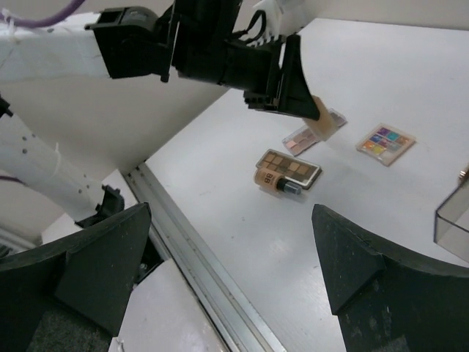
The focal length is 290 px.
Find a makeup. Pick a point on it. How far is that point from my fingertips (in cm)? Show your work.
Where the fingertips would meet: at (229, 211), depth ≈ 14.9 cm
Makeup: at (267, 179), depth ≈ 53.3 cm
Forward = object depth - fingertip depth = 53.3 - 14.9 = 38.4 cm
Right of the fingertips ≈ 5.5 cm
Down from the fingertips ≈ -0.9 cm
Distance = √(forward² + right² + down²) = √(38.4² + 5.5² + (-0.9)²) = 38.8 cm
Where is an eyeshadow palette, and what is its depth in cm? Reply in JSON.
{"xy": [385, 144], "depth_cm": 50.6}
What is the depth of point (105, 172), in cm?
81.3
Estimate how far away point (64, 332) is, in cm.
8.0
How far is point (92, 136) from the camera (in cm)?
75.0
